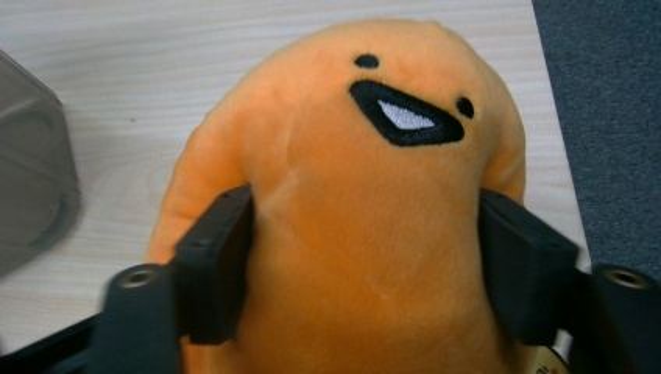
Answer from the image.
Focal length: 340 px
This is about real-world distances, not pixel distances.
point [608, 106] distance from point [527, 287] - 1040 mm.
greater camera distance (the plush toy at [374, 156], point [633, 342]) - The plush toy at [374, 156].
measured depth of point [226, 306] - 68 mm.
